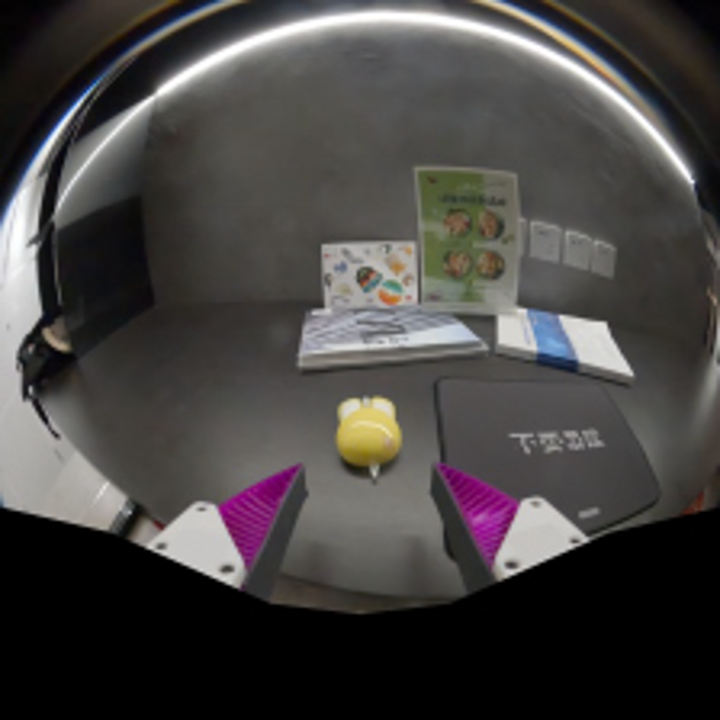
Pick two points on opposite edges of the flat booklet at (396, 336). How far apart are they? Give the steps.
Actual size ≈ 30.7 cm
Opposite edges: (299, 340), (473, 334)
Apparent size = sqrt((473 - 299)^2 + (340 - 334)^2) = 174 px
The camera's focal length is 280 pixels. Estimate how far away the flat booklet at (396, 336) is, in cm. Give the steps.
Distance = focal length * actual size / apparent size = 280 * 30.7 / 174 = 49.4 cm
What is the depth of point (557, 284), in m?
0.562
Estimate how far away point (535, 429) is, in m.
0.277
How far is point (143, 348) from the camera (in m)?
0.503
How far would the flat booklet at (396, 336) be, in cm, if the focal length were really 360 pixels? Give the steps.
Distance = focal length * actual size / apparent size = 360 * 30.7 / 174 = 63.5 cm
